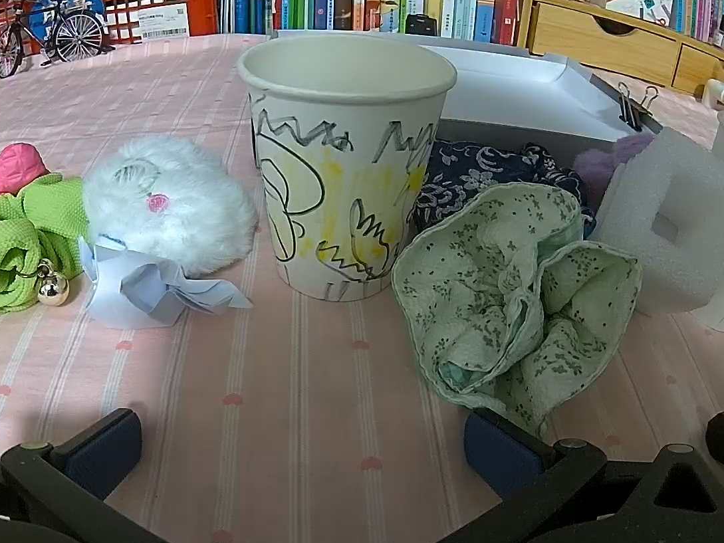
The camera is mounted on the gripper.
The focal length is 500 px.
required jaw opening for the doodled paper cup at (x=344, y=111) = 5.9 centimeters
lens-to-doodled paper cup at (x=344, y=111) distance = 13.5 centimeters
the pink scrunchie at (x=18, y=163) depth value = 19.6 centimeters
